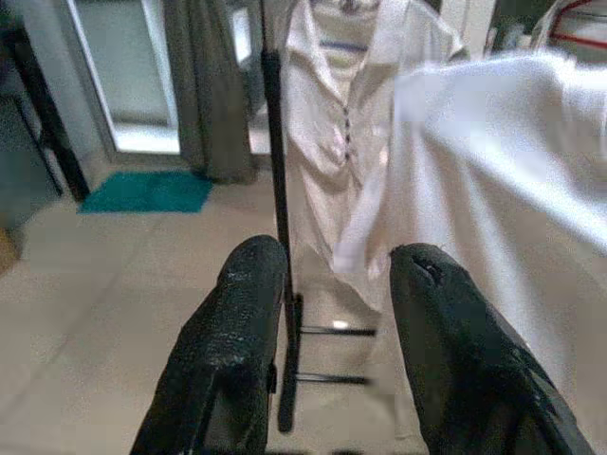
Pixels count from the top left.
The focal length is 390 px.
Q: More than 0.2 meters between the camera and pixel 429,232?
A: yes
